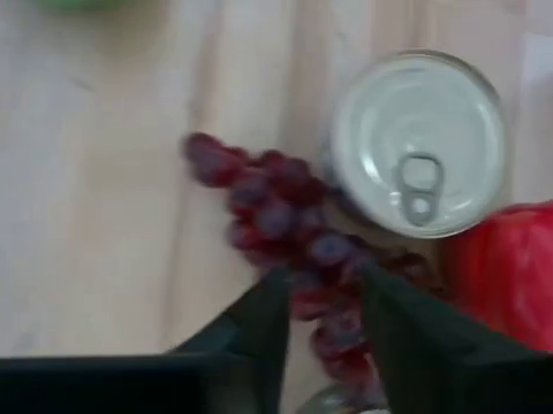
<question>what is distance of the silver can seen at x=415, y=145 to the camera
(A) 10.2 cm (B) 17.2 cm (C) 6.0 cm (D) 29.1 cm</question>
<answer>B</answer>
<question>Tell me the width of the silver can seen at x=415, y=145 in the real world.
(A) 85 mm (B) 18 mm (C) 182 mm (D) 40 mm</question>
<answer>A</answer>
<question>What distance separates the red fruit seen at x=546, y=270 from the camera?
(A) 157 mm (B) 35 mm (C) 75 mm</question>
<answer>A</answer>
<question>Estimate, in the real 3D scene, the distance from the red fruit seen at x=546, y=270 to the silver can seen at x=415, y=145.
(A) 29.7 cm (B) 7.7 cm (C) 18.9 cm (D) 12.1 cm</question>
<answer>B</answer>
